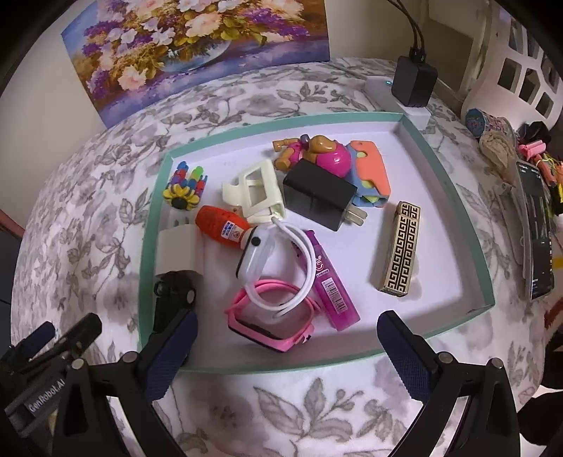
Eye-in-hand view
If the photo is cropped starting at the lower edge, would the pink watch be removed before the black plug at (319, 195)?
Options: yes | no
yes
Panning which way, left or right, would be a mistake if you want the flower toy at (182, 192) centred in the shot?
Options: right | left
right
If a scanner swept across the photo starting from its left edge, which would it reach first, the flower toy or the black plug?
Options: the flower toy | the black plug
the flower toy
